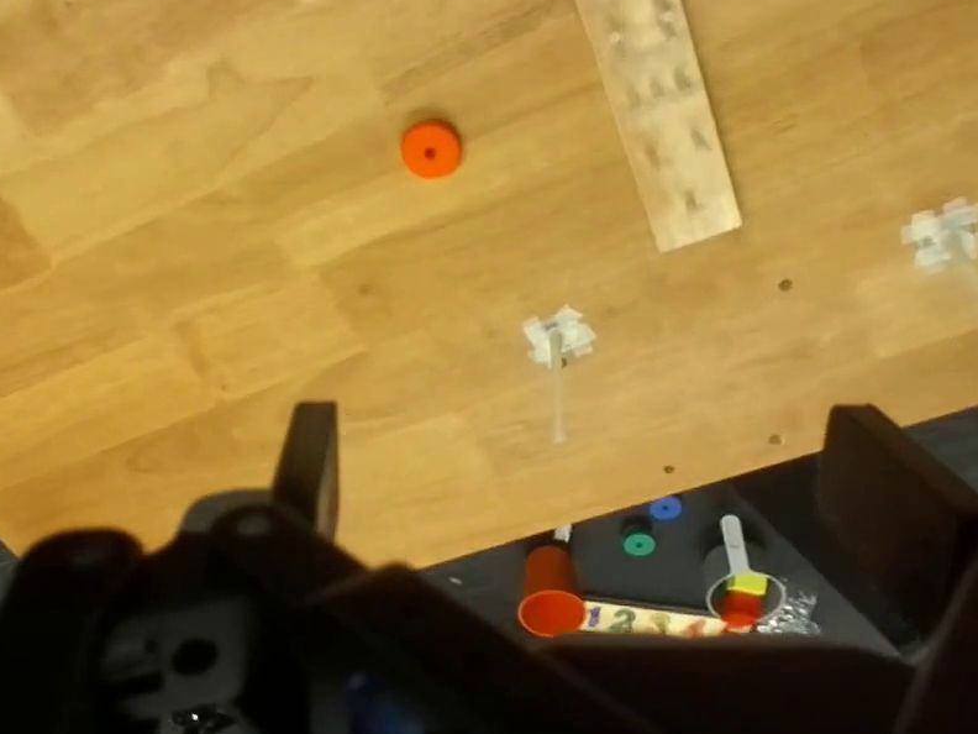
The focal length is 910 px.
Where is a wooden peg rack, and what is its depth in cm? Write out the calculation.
Location: (651, 92)
Edge pixels: (604, 84), (695, 53)
Apparent size = sqrt((695 - 604)**2 + (84 - 53)**2) = 96 px
Real size ~ 5.3 cm
Depth = focal length * real size / apparent size = 910 * 5.3 / 96 = 50.2 cm
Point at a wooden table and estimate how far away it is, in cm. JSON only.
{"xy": [133, 289], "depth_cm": 65.0}
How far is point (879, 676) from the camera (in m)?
0.091
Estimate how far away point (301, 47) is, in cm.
54.5
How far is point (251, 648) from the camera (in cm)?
11.6
